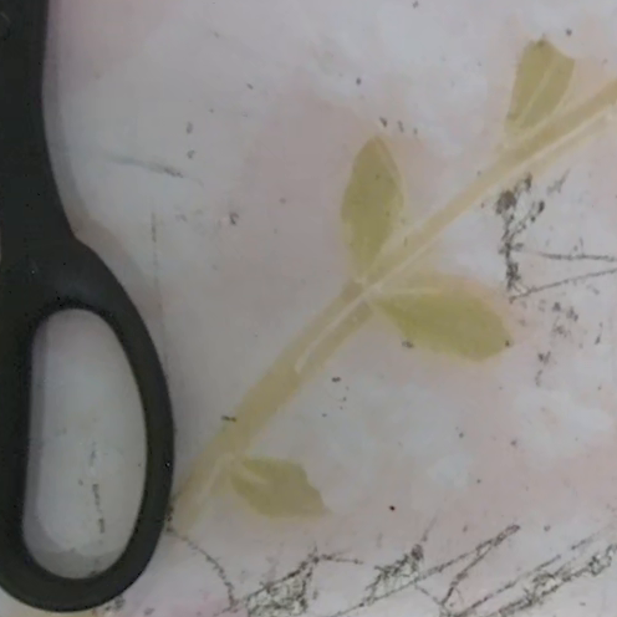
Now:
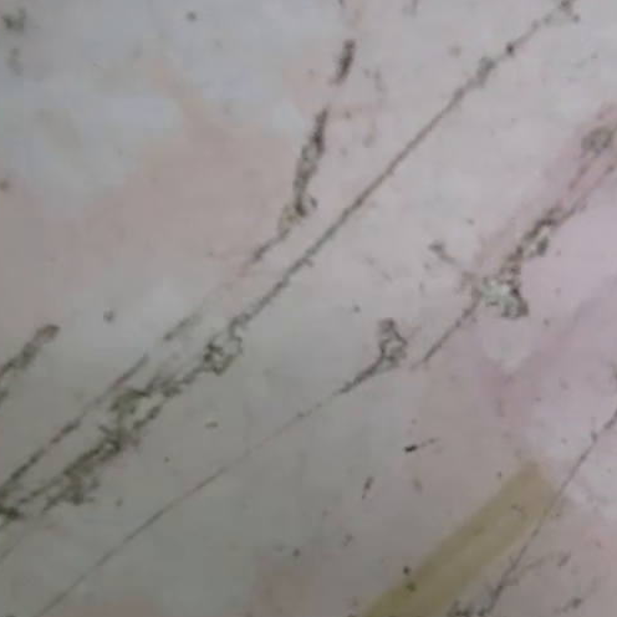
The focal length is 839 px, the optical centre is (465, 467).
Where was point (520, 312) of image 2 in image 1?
out of view
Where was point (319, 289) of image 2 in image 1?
out of view
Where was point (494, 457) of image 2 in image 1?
out of view
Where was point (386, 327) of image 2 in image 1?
out of view
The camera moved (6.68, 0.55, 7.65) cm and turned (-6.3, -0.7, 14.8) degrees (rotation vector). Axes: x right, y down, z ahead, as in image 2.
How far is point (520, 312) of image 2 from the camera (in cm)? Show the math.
Match in image 1: out of view, so can't triangulate
Depth by eye ≈ 12.3 cm
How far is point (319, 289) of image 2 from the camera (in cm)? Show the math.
Match in image 1: out of view, so can't triangulate
Depth by eye ≈ 11.6 cm
